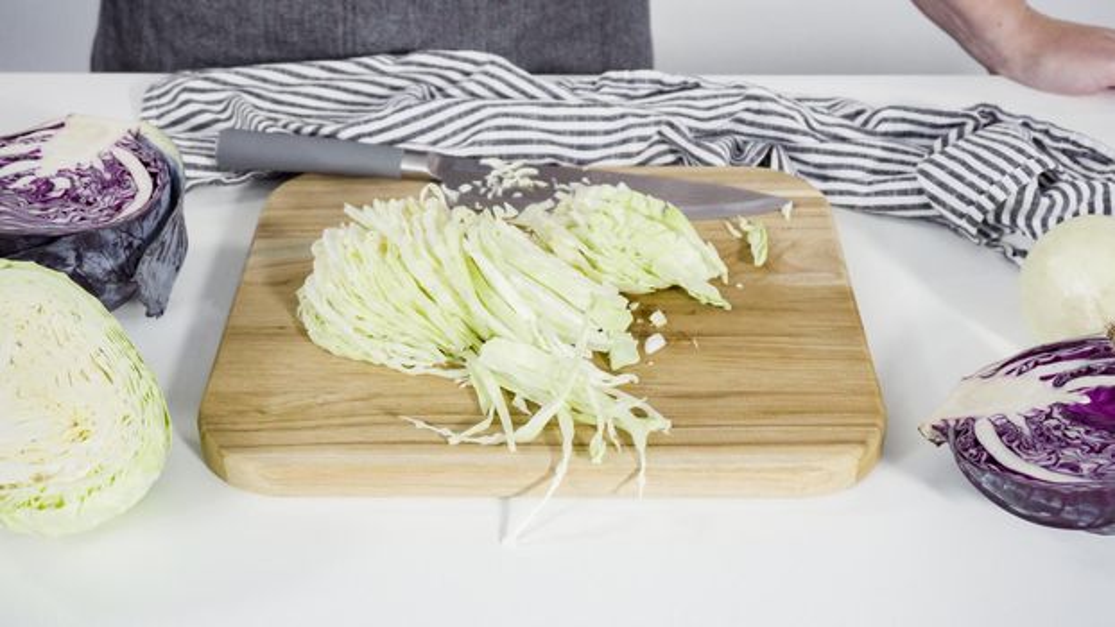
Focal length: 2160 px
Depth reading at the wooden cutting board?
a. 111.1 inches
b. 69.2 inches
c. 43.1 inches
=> c.
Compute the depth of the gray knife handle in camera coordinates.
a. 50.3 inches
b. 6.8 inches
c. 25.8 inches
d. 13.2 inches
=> a.
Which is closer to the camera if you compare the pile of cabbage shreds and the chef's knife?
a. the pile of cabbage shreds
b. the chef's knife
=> a.
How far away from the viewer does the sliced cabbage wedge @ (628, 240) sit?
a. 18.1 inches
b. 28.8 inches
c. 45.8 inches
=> c.
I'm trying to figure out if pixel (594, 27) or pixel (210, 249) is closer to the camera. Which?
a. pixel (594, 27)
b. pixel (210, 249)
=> b.
